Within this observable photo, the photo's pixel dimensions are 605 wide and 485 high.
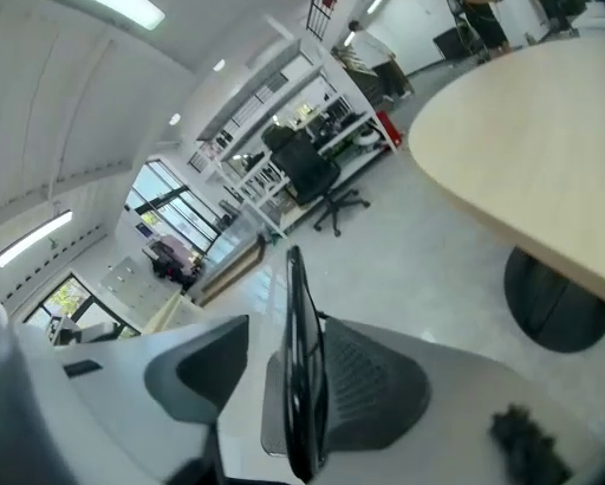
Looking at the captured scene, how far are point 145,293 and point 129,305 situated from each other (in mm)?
426

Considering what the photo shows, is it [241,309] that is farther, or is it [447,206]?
[241,309]

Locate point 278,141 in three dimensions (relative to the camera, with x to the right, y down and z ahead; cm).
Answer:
(-26.9, -116.9, 187.2)

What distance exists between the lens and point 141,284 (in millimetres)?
2758

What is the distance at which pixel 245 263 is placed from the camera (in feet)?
9.11

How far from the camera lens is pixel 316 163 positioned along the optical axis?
185.0 centimetres

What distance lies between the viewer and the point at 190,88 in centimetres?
180.2

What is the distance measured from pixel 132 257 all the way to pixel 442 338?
5.14 metres

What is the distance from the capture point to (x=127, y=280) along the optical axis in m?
2.51

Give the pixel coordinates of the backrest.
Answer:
(303, 363)

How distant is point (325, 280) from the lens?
1.42 m

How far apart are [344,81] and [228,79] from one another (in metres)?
6.87

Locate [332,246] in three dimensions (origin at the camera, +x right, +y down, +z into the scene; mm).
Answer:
(283, 40, 1674)

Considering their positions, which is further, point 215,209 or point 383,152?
point 215,209

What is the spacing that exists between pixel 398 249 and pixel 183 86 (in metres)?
3.37

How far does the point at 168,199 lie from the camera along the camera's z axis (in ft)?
17.76

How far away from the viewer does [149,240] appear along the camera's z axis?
370.0cm
